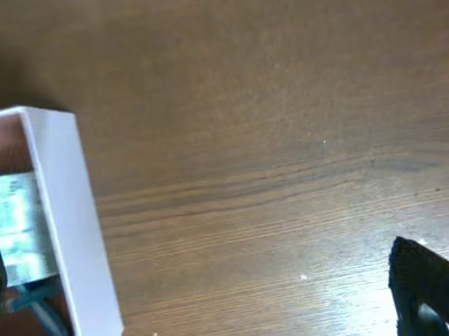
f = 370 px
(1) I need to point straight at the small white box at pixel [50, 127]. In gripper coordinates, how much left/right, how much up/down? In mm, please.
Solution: left: 94 mm, down: 37 mm
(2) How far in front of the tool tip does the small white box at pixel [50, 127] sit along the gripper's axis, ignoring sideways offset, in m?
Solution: approximately 0.165 m
